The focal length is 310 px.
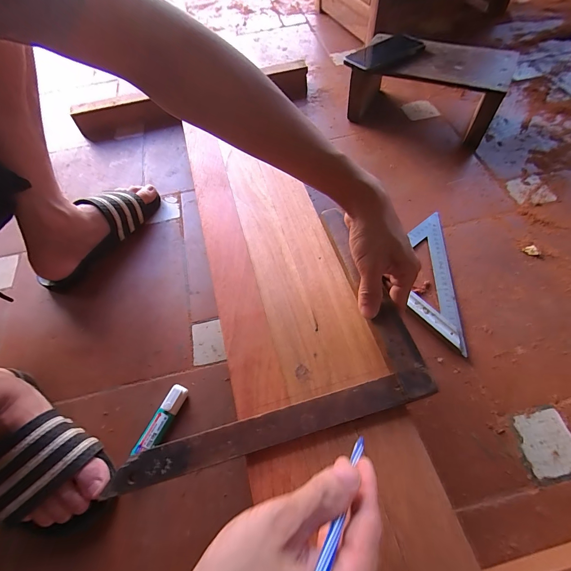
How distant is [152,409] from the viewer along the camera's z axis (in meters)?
0.422

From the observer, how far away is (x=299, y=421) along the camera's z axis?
0.299 m

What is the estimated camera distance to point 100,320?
1.617 feet

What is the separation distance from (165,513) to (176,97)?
445mm

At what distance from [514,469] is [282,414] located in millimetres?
292

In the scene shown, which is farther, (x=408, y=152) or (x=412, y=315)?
(x=408, y=152)

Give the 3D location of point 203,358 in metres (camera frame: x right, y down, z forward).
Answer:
(-0.119, 0.107, 0.453)

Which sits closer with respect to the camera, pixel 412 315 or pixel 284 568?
pixel 284 568

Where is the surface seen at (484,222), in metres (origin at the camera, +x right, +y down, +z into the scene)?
(0.352, -0.111, 0.548)

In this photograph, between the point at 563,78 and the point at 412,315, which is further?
the point at 563,78

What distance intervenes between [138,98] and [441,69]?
2.178 feet

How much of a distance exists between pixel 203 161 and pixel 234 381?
361 millimetres

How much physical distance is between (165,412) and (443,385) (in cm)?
37.2

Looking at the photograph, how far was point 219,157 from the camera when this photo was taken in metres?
0.515

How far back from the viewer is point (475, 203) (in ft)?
1.858

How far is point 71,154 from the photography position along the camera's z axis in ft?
2.349

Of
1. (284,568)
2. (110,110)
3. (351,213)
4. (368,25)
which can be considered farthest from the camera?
(368,25)

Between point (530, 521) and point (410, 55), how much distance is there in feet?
2.529

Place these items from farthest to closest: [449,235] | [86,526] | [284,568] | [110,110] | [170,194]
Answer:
[110,110]
[170,194]
[449,235]
[86,526]
[284,568]

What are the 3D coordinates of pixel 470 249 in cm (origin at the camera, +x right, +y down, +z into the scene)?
(31.0, -6.0, 51.9)

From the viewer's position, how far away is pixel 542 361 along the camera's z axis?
420 millimetres

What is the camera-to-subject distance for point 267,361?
0.336 m

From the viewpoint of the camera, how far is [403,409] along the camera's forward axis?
303 mm
